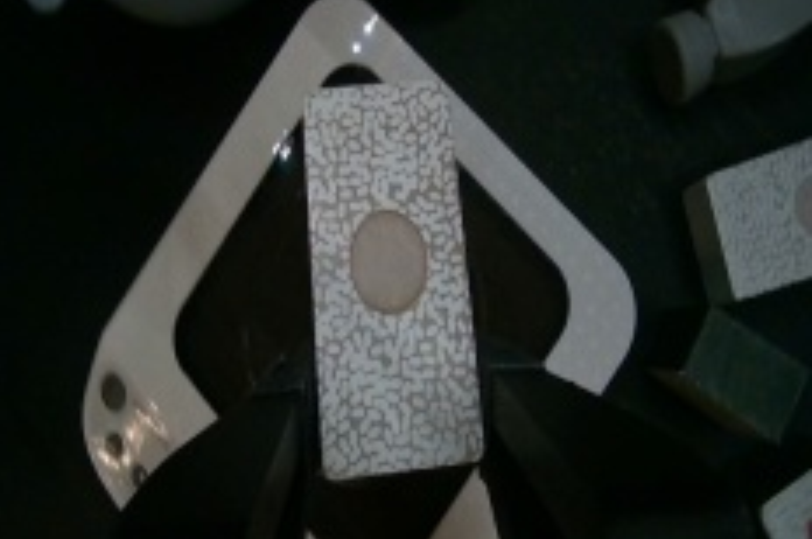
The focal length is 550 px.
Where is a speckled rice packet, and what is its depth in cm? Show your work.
Pixel: (383, 278)
Edge pixels: (314, 284), (464, 273)
Apparent size = sqrt((464 - 314)^2 + (284 - 273)^2) = 150 px
Actual size ≈ 3.4 cm
Depth = focal length * actual size / apparent size = 550 * 3.4 / 150 = 12.5 cm
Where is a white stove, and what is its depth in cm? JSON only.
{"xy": [215, 306], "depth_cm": 23.2}
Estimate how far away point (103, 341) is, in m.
0.233
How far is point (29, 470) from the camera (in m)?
0.255
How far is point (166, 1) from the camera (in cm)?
21.0
